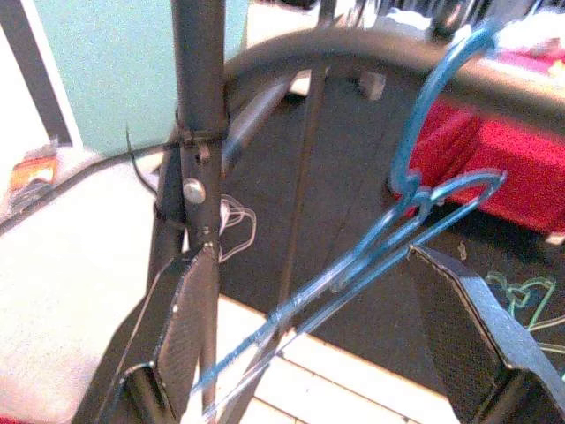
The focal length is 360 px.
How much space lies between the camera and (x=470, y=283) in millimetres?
82

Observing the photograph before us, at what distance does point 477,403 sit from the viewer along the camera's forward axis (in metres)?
0.07

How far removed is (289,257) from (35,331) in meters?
0.45

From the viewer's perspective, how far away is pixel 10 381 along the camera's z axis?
546 millimetres

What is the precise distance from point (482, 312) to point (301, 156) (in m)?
0.48

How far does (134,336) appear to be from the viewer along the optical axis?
71 mm

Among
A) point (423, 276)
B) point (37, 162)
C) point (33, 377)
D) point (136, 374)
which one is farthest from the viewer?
point (37, 162)

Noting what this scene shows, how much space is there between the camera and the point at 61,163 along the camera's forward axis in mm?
901

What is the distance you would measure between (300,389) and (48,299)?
2.113 ft

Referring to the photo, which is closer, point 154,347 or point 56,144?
point 154,347

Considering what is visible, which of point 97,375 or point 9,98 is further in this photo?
point 9,98

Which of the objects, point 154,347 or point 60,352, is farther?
point 60,352

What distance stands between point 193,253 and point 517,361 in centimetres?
7.5

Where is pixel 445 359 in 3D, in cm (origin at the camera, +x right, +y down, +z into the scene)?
(3.8, 3.6, 8.5)

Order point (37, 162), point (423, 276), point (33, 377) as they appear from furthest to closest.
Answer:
point (37, 162), point (33, 377), point (423, 276)

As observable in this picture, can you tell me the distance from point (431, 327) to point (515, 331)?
25 mm

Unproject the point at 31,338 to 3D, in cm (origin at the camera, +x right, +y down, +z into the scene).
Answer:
(-41.9, 21.7, 58.4)

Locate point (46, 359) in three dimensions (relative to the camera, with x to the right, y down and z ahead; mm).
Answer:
(-384, 244, 569)

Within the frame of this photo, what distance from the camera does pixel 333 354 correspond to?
1.02 metres

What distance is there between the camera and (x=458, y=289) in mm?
81

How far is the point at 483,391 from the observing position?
0.231 ft

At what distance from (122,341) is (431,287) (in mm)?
75

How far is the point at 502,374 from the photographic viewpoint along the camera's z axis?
6.5cm
